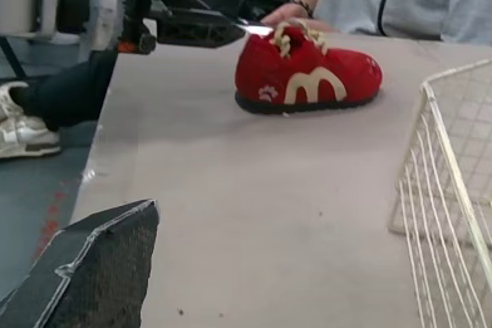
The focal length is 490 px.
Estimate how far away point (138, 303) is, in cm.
8.9
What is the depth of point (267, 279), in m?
0.271
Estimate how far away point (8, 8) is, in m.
0.323
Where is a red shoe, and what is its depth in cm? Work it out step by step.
Location: (289, 74)
Edge pixels: (235, 72), (376, 62)
Size in the image = sqrt((376 - 235)^2 + (72 - 62)^2) = 141 px
Physical size: about 13.1 cm
Distance from the camera = focal length * physical size / size in the image = 490 * 13.1 / 141 = 45.5 cm
